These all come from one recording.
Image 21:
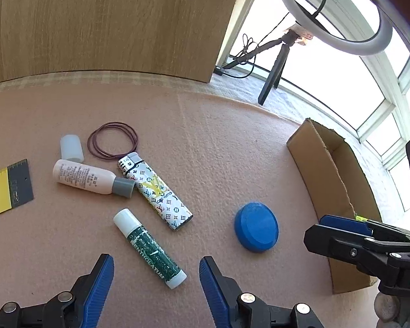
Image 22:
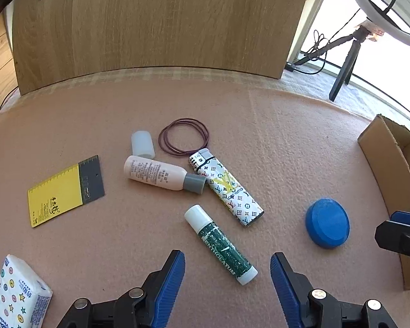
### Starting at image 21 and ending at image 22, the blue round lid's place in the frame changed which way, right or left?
right

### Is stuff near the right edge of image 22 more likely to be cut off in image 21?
no

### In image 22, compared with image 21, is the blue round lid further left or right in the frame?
right

